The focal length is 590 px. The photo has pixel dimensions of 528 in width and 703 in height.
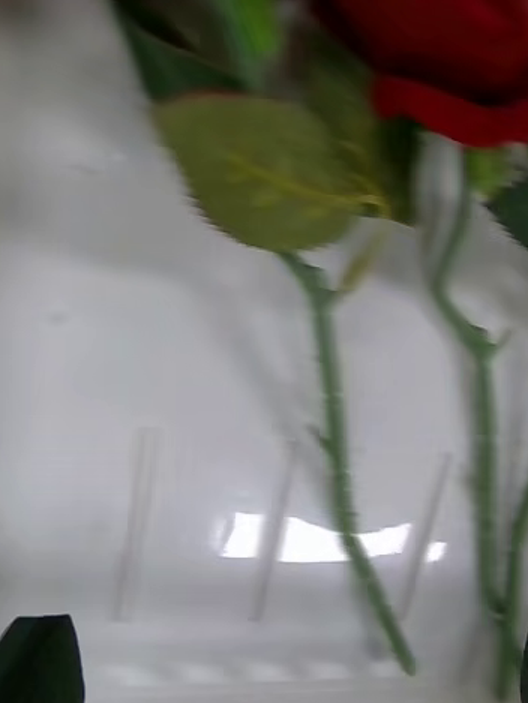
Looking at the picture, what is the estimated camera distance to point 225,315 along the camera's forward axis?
0.186m

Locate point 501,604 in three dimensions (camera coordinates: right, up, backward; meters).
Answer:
(0.098, -0.105, -0.240)

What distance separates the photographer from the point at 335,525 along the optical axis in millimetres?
216

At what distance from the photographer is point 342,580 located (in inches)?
8.76

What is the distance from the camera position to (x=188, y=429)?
0.194 m

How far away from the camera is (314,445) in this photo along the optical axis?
20.5 centimetres

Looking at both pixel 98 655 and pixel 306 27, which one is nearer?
pixel 306 27

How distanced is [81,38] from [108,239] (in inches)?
2.12

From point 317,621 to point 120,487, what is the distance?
0.094 m

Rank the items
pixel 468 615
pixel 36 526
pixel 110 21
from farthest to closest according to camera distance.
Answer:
pixel 468 615 > pixel 36 526 > pixel 110 21

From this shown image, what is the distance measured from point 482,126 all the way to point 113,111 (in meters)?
0.100

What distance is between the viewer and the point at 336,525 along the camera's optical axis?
0.708ft

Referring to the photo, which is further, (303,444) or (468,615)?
(468,615)

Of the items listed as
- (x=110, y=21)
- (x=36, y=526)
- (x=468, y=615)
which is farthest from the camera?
(x=468, y=615)

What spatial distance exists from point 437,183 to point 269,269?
0.061 m

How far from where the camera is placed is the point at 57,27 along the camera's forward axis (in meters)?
0.157

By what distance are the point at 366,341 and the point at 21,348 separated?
0.355ft

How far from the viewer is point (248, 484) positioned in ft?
0.669

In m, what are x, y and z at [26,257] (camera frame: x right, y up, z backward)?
(-0.068, 0.027, -0.171)

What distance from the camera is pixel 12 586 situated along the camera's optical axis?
19.8 centimetres

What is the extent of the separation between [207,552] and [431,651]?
10.7 centimetres

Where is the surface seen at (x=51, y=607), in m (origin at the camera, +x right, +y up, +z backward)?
(-0.071, -0.087, -0.202)
